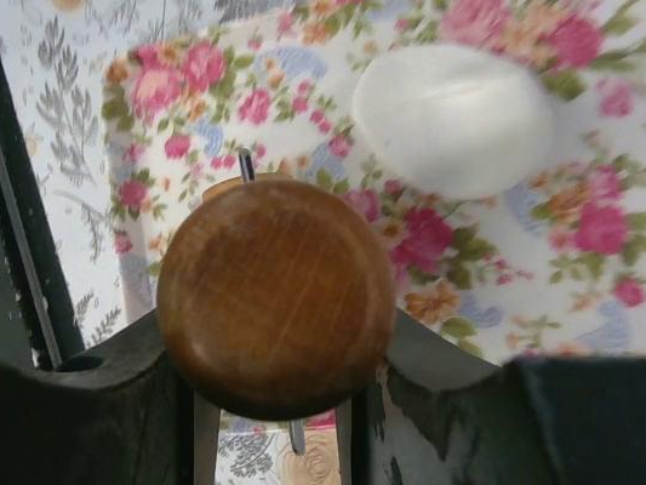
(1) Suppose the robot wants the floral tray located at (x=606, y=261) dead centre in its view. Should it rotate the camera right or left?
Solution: Right.
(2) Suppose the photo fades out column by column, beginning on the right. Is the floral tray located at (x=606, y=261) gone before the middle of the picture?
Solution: Yes.
